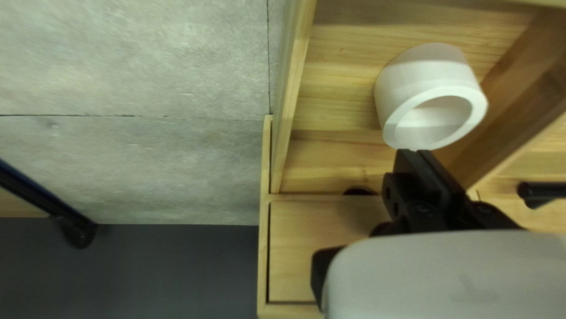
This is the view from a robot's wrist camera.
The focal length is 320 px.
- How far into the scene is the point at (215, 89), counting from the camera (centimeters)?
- It's 25.3 cm away.
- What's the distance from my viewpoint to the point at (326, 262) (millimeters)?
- It's roughly 100 mm from the lens.
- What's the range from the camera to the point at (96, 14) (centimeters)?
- The point at (96, 14) sits about 19.6 cm away.
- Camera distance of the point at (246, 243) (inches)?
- Its depth is about 22.1 in.
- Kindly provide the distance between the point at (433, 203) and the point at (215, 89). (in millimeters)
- Roughly 188 mm.
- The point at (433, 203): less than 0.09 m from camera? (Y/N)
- N
